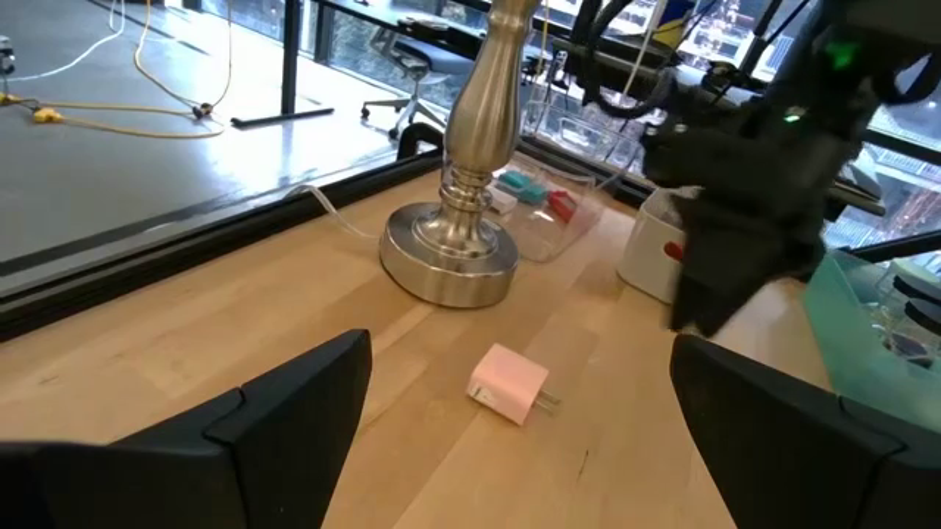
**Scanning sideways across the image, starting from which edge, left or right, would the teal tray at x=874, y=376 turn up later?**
left

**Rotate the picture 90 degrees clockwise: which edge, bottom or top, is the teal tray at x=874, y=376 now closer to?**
bottom

